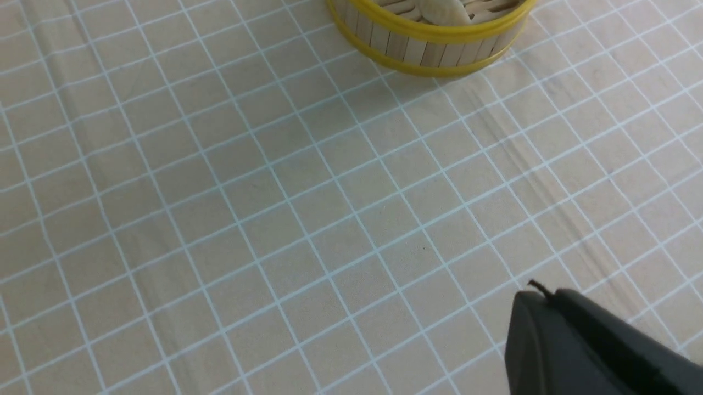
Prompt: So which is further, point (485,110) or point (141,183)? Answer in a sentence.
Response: The farther one is point (485,110).

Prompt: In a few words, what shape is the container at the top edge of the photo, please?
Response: Round, like a short cylinder

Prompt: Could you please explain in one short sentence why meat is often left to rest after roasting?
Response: Resting helps the meat keep its juices when it is cut.

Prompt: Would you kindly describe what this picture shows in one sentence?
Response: A light surface covered with a grid of pale lines, with part of a round, yellow-rimmed basket at the top and a dark gripper at the lower right.

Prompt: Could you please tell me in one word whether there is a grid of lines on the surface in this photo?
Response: Yes

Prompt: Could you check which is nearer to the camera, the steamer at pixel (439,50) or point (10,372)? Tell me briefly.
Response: Point (10,372), I think.

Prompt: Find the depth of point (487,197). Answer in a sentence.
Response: That's 47.6 centimetres.

